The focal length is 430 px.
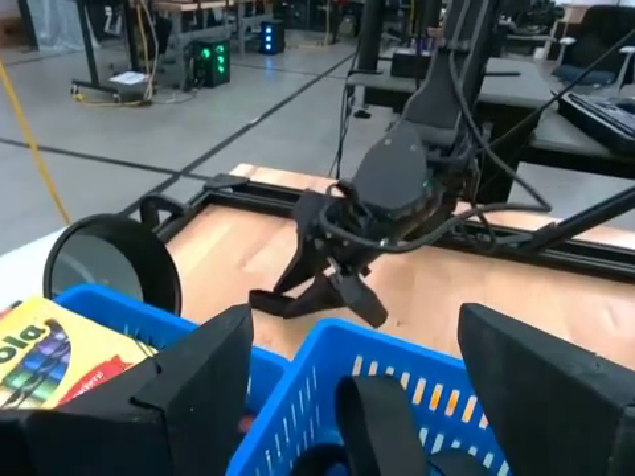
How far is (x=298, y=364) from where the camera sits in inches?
6.60

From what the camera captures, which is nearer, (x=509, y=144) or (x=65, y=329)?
(x=65, y=329)

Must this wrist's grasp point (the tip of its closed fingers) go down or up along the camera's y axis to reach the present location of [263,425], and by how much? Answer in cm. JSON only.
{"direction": "down", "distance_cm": 4.4}

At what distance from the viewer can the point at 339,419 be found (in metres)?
0.17

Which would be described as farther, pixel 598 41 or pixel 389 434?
pixel 598 41

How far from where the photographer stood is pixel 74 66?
4942 mm

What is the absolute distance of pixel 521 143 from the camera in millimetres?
930

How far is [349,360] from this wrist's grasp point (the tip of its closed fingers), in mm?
85

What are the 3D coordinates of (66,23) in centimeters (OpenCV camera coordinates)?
(-293.6, -251.8, 499.3)

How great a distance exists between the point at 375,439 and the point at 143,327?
0.11 metres

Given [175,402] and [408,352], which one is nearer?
[175,402]

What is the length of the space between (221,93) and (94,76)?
3.888ft

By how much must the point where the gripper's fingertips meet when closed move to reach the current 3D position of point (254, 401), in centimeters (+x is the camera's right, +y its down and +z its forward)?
(-3.7, 4.9, 7.1)

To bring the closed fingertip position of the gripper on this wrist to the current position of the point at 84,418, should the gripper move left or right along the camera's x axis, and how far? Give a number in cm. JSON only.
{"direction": "left", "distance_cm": 3.3}

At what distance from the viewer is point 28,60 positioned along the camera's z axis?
508.5cm

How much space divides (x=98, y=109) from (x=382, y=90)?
359.7cm

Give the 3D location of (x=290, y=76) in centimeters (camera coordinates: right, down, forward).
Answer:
(-32.7, -194.8, 516.0)

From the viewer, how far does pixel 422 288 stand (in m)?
0.55

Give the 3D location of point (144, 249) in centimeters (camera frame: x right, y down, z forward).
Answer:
(-13.7, 0.9, 33.9)

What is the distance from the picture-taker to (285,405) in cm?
15.7

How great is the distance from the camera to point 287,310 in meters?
0.48

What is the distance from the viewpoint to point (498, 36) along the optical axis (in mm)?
486

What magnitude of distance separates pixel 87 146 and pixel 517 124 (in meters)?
3.03

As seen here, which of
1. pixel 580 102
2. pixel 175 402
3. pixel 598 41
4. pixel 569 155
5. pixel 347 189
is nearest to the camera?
pixel 175 402

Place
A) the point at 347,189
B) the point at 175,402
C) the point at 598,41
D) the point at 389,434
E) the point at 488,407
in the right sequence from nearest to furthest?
the point at 175,402 → the point at 488,407 → the point at 389,434 → the point at 347,189 → the point at 598,41

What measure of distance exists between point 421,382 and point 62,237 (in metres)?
0.24

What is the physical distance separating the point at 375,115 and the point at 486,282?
2.031ft
